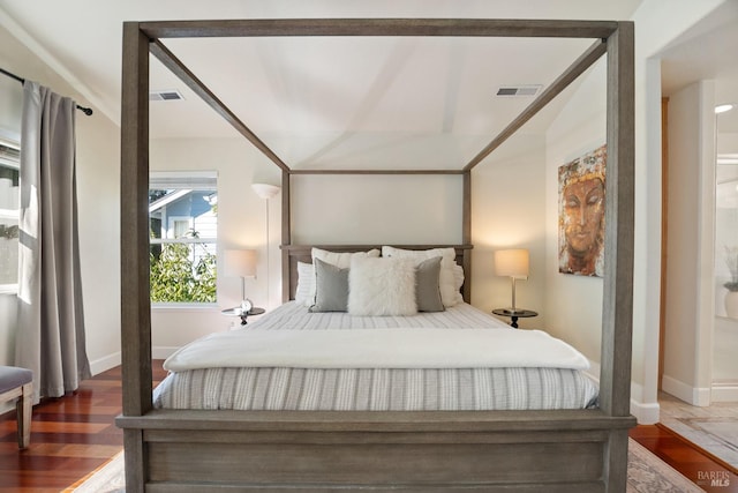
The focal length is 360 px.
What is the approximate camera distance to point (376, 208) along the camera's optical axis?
3578 millimetres

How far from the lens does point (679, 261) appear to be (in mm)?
2629

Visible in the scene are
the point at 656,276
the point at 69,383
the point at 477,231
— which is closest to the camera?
the point at 656,276

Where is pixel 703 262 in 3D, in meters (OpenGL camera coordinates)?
(2.35, -0.11, -2.51)

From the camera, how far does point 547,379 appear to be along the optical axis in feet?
4.38

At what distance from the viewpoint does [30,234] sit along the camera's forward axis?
99.6 inches

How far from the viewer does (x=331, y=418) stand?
1222 millimetres

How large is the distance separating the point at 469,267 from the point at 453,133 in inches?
53.2

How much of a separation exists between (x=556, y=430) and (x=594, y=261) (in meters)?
2.08

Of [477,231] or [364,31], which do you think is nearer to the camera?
[364,31]

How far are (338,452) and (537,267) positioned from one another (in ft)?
10.0

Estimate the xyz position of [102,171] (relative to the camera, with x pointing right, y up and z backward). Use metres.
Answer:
(-2.48, 0.70, -3.34)

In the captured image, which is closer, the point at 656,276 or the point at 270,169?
the point at 656,276

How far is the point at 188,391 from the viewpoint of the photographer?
1303 mm

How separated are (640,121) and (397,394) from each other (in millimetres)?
2368

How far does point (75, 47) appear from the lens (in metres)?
2.68

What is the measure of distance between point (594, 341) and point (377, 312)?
190 centimetres

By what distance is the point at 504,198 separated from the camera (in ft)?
11.9

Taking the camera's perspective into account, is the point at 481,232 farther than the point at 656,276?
Yes

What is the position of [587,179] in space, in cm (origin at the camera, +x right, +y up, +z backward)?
(179, 55, -295)

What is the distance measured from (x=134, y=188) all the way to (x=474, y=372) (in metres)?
1.34

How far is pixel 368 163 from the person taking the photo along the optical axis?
3.61m

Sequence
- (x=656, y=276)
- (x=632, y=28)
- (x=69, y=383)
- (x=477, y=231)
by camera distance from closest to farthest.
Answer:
(x=632, y=28) → (x=656, y=276) → (x=69, y=383) → (x=477, y=231)
